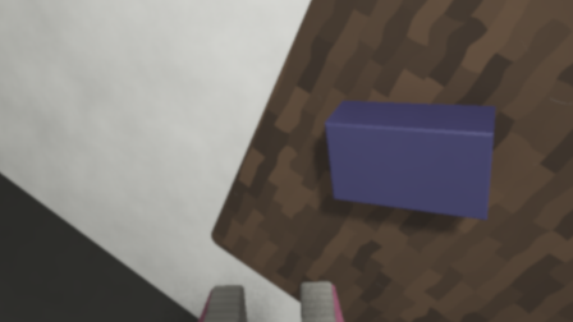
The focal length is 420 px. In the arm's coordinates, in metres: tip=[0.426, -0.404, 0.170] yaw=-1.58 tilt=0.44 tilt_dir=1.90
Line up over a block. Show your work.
Block: pixel (412, 156)
Where the gripper would land: (393, 100)
Error right in the picture ~ 0.018 m
Error up in the picture ~ -0.015 m
Picture right, in the arm's axes = (cos(yaw), sin(yaw)) = (cos(-1.58), sin(-1.58)) = (-0.009, -1.000)
Picture up, in the arm's axes = (-sin(yaw), cos(yaw)) = (1.000, -0.009)
Move = error right * picture right + error up * picture up = 0.018 * (-0.009, -1.000) + (-0.015) * (1.000, -0.009) = (-0.015, -0.018) m
Target = tip + move = (0.426, -0.404) + (-0.015, -0.018) = (0.411, -0.422) m
Distance to move = sqrt((-0.015)**2 + (-0.018)**2) = 0.023 m
Already lined up (within 0.02 m)? 0.023 >= 0.02, so no
